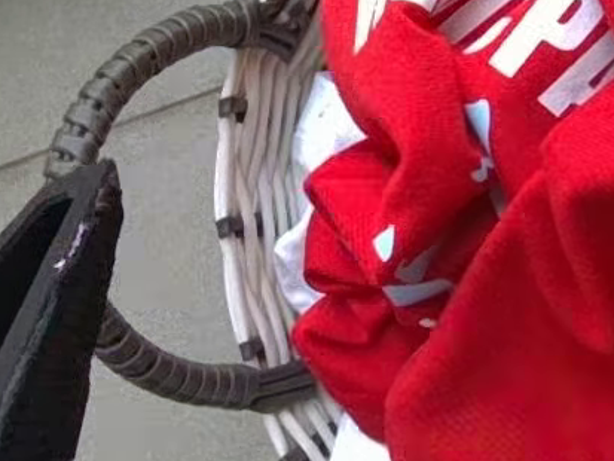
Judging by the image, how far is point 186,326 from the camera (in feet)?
2.153

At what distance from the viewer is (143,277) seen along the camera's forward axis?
66.2cm

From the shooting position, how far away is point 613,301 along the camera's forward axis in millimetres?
182

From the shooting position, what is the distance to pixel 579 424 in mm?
198

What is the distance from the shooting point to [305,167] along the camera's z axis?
12.05 inches

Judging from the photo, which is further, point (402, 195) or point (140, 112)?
point (140, 112)

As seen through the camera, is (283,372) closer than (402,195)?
No

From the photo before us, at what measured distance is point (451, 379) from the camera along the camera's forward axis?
0.677ft

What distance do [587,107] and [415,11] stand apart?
0.041 metres

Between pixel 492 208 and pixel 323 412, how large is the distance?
13.3 cm

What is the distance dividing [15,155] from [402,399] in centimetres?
52.6

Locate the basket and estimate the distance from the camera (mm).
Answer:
(260, 180), 309 mm

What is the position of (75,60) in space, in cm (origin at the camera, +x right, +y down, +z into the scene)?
(-15.8, -11.6, 66.4)

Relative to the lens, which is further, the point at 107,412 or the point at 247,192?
the point at 107,412

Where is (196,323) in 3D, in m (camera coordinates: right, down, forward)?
(-0.075, 0.062, 0.655)

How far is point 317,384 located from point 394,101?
143 millimetres

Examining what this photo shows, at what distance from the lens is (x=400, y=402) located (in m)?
0.213

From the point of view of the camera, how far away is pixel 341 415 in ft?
1.013
